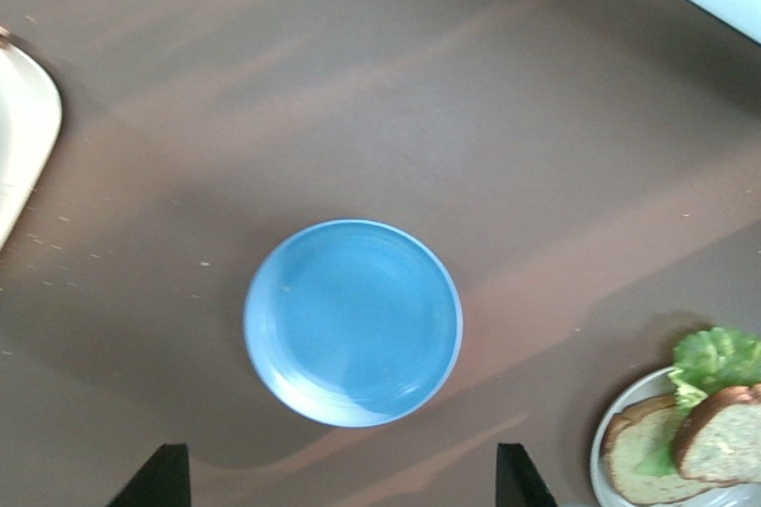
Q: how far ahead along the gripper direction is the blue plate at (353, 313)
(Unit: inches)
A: 13.2
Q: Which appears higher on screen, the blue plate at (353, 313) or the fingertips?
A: the blue plate at (353, 313)
